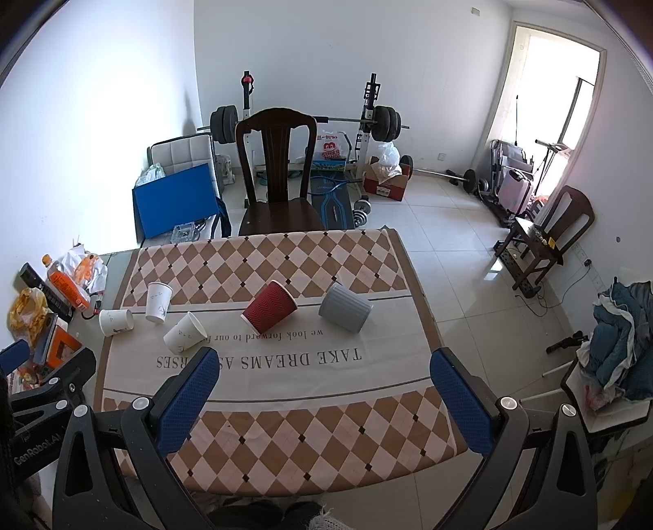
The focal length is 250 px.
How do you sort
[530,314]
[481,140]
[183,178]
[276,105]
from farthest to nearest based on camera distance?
[481,140]
[276,105]
[530,314]
[183,178]

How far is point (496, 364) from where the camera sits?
1264 millimetres

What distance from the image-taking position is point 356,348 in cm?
56.3

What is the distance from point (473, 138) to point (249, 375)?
3.140 meters

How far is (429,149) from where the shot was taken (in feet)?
7.772

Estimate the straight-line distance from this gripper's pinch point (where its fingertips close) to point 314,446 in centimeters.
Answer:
42.0

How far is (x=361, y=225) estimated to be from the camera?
74.02 inches

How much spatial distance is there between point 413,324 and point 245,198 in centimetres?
195.2

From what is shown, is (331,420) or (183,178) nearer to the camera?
(331,420)

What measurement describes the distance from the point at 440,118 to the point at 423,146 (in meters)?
0.400

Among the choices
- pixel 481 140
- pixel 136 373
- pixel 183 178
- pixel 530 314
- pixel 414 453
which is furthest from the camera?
pixel 481 140

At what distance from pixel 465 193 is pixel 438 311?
1822 mm

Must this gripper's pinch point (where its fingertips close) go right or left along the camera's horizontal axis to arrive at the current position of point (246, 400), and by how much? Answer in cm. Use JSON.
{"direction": "left", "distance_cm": 16.4}

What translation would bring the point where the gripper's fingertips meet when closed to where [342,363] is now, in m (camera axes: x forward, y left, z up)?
(0.408, -0.041, -0.157)

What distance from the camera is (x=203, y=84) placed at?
1.562 m

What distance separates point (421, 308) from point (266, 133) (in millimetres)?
1123

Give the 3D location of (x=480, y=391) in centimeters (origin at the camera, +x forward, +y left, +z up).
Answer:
(7.2, -5.7, -4.2)

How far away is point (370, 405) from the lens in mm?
481

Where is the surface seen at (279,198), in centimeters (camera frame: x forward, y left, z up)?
(140.6, 25.8, 45.9)

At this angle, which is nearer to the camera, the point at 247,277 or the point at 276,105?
the point at 247,277

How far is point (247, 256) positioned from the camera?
2.330ft

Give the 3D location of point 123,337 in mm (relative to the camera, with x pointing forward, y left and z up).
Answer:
(512, 548, -166)

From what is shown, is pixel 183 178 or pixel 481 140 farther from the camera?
pixel 481 140

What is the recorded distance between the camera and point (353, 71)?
1663 millimetres

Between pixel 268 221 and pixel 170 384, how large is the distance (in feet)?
4.265

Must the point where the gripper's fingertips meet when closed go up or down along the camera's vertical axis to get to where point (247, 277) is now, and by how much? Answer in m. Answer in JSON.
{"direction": "up", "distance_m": 0.034}

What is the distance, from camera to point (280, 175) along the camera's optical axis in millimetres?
1311
